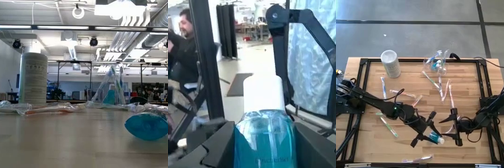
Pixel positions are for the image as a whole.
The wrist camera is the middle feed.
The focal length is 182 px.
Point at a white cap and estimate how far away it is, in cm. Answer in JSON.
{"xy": [262, 89], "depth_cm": 10.0}
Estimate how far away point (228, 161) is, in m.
0.079
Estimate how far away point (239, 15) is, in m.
5.013
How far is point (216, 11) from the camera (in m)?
4.775
